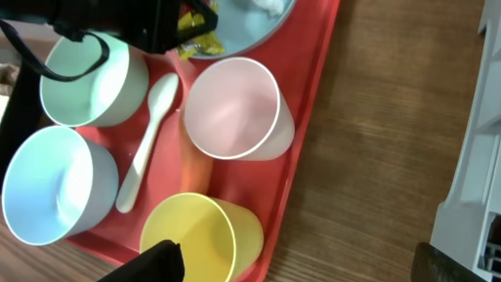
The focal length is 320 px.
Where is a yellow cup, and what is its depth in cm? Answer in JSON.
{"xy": [215, 228], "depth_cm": 28.3}
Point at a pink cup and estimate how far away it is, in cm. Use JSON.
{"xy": [239, 122], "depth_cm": 30.1}
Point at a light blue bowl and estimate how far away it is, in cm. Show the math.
Pixel: (61, 180)
Edge pixels: (10, 163), (103, 218)
Size in the image = √((103 − 10)² + (218 − 163)²) = 108 px
Actual size ≈ 11.8 cm
Depth = focal length × actual size ÷ size in the image = 320 × 11.8 ÷ 108 = 35.0 cm
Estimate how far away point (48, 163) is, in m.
0.35
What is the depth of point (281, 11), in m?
0.32
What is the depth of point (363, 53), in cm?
30.1
